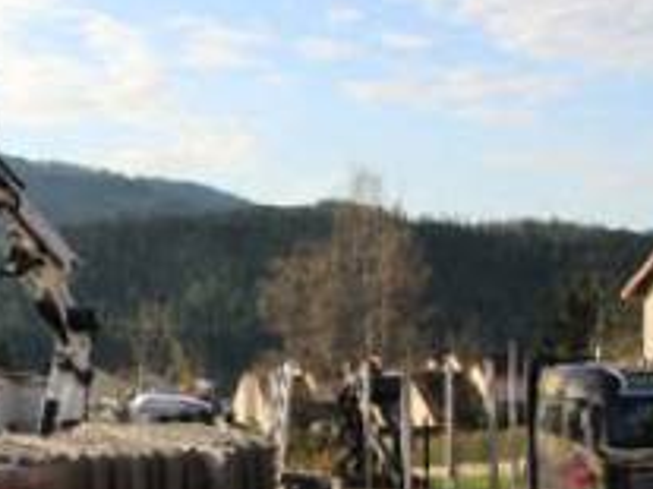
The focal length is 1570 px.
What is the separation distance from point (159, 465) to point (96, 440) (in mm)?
2182

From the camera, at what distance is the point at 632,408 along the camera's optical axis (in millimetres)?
23942

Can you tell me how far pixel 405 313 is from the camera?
219 feet

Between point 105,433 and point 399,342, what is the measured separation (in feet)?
154

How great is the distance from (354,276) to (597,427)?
44820 millimetres

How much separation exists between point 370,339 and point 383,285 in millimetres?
3627

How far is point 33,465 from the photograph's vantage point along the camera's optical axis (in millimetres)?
13836

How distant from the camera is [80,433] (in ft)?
63.1

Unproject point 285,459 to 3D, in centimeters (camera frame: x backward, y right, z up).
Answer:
(-3349, -88, -459)

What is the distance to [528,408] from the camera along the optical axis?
25.3 m

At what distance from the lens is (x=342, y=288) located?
222ft

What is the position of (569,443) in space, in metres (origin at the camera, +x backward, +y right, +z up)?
(-24.39, 3.71, -3.06)

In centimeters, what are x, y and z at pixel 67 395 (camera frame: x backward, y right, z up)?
(-2314, -385, -225)

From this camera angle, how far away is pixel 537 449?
988 inches

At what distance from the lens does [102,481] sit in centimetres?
1566

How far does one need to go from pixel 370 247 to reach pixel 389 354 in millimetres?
6203

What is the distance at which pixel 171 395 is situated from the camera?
31.0 meters
